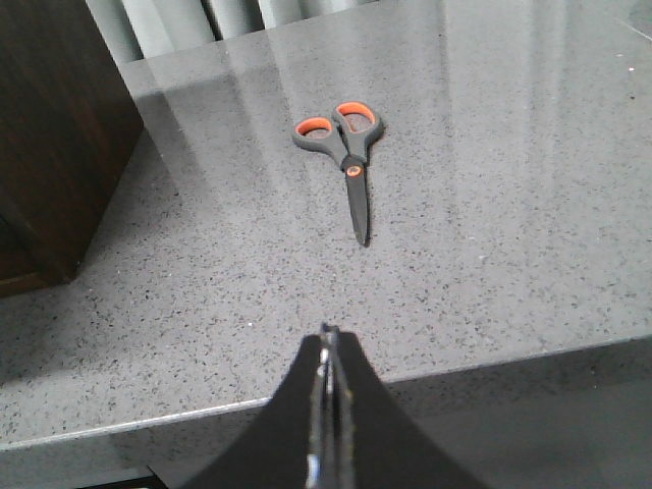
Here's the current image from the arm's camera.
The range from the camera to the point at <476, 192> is 13.7 in.
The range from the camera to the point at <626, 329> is 9.5 in.
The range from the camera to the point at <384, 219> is 13.5 in.
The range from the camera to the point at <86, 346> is 12.1 in.
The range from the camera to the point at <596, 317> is 9.9 in.
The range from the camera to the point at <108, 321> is 12.6 in.
